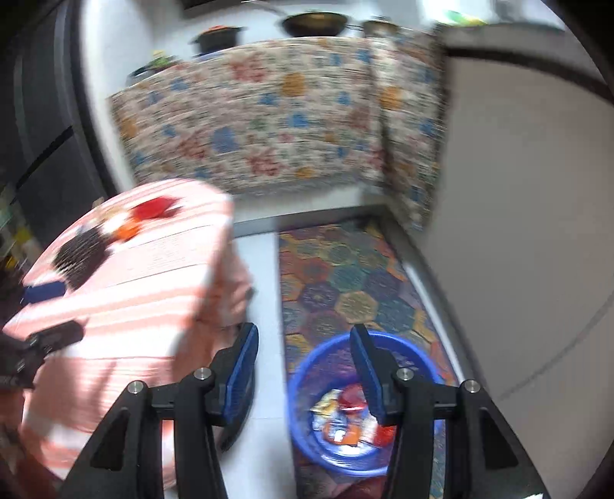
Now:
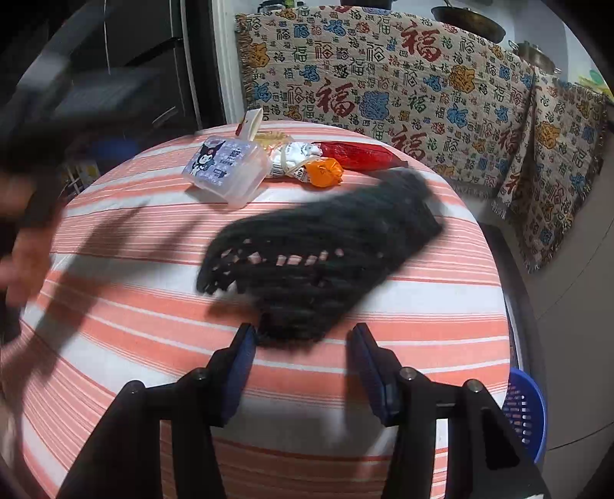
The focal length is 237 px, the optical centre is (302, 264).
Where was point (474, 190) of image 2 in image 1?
[345, 179]
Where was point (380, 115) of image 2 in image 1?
[231, 147]
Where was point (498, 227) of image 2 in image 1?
[384, 204]
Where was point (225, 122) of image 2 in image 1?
[118, 191]
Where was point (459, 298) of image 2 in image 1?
[164, 280]
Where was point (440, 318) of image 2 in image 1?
[146, 294]
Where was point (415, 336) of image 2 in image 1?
[131, 305]
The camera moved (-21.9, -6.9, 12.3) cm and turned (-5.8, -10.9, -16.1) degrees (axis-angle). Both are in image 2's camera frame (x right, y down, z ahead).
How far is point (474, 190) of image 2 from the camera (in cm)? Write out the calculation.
Same point in image 1: (345, 179)
Lens distortion: too large to triangulate
Depth by eye ≈ 67.9 cm
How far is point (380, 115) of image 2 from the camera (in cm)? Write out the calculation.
Same point in image 1: (231, 147)
Lens distortion: too large to triangulate
Depth by eye ≈ 59.2 cm
